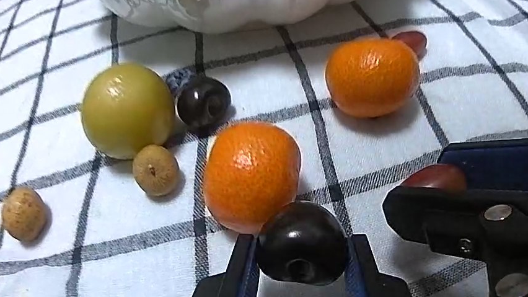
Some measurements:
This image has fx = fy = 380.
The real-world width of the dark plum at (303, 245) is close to 3 centimeters.
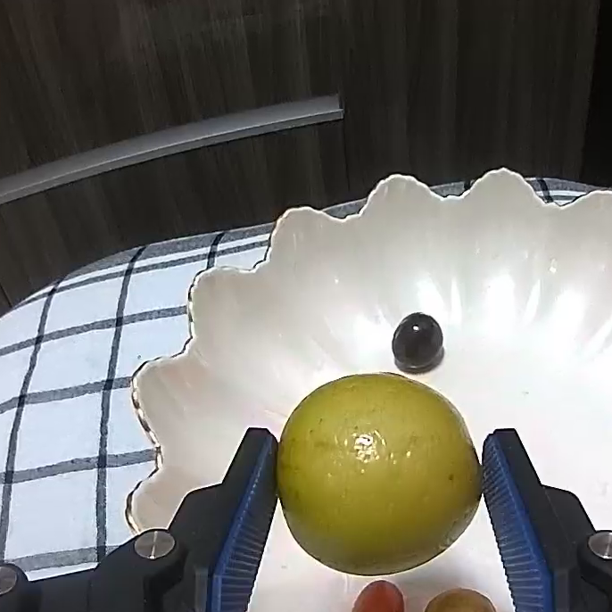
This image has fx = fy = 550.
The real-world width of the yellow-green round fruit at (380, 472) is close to 4 centimeters.
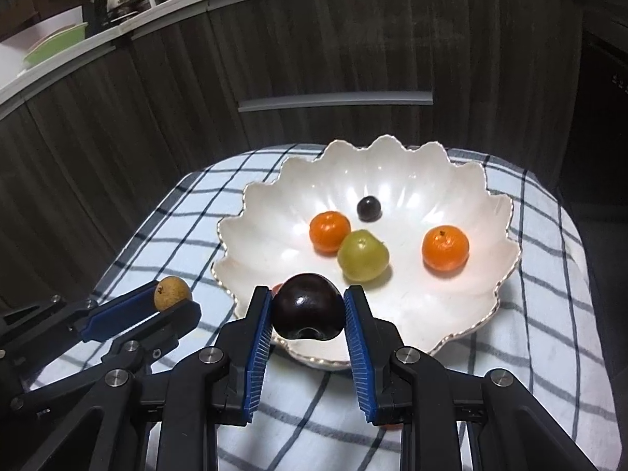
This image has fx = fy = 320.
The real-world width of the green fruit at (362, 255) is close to 5 centimeters.
